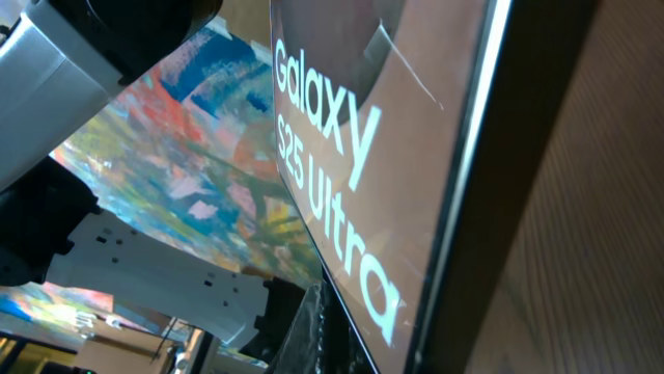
(1) Need to know how much deeper point (627, 168) is than point (157, 19). No need to be exact.
Solution: about 9 cm
(2) Need to know how much deeper point (127, 212) is than point (187, 63). No need to be exact.
Solution: about 61 cm
(3) Need to know how much deeper point (243, 205) is than point (580, 225). No need to be exact.
Solution: about 101 cm
(4) Looking at this photo, what's the depth of point (563, 358)? No need to be exact.
Solution: about 24 cm
(5) Point (157, 19) to point (627, 168), how far? No need to be exact.
Solution: about 33 cm
